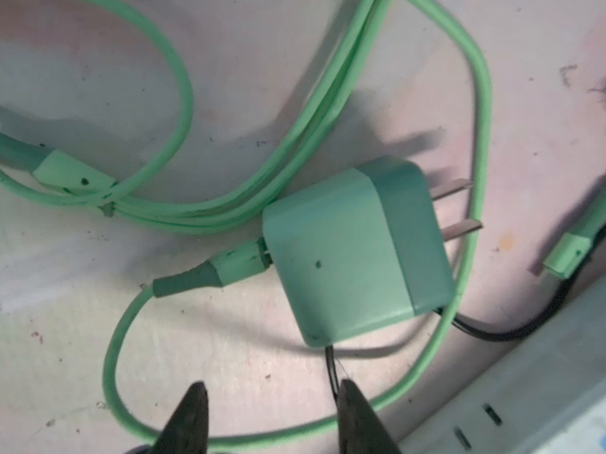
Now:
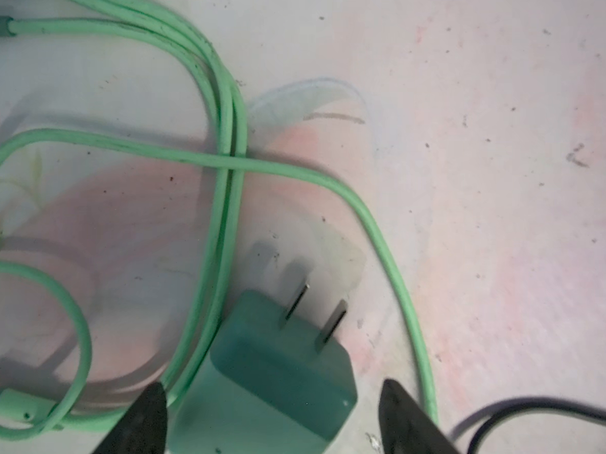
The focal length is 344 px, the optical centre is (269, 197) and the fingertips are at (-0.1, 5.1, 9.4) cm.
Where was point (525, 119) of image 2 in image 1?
[554, 12]
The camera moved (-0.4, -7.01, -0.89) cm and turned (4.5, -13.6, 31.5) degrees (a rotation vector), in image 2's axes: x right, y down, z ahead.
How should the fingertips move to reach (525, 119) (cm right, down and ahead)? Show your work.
Match in image 1: (554, 12)
Lens distortion: small
With the camera's turn undone = (554, 12) rotated by (-4.5, 13.6, -31.5) degrees = (526, -150)
Shift in y = -150 - 119 = -269 px
Pixels from centre = -150 - 197 = -347 px
Depth = (focal length × move down - pixels from centre × move ahead) / shift = (344 × (-7.01) - (-347) × (-0.89)) / (-269) = (-2411.44 - 308.83) / (-269) = -2720.27 / (-269) = 10.1 cm
Right of the camera ≈ 7.5 cm
Down from the camera ≈ -2.1 cm
Offset = (right, down, depth) - fingertips = (7.5, -2.1, 10.1) - (-0.1, 5.1, 9.4) = (7.6, -7.2, 0.7) cm
Would the fingertips close on that exact spot? no
